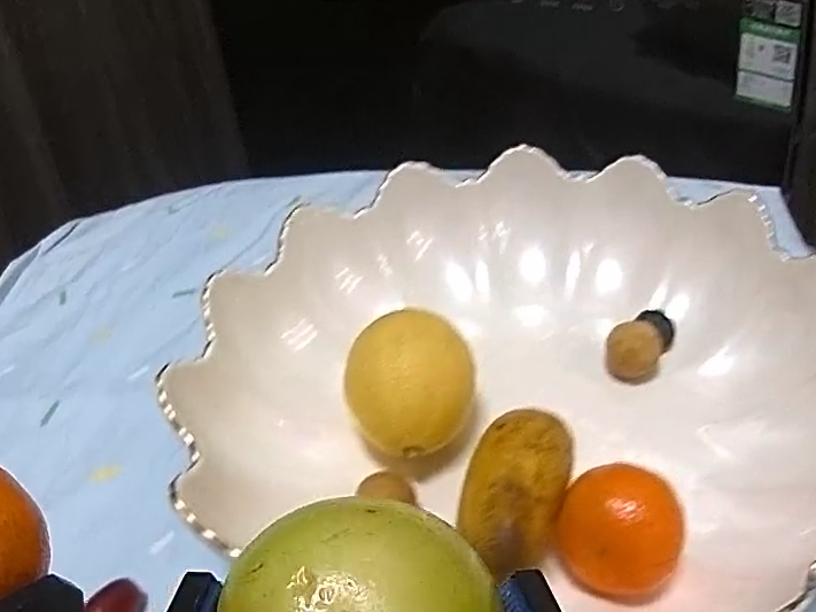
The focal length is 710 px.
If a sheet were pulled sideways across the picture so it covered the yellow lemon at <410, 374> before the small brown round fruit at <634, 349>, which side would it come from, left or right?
left

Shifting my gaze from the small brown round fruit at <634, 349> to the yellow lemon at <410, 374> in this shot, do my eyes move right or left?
left

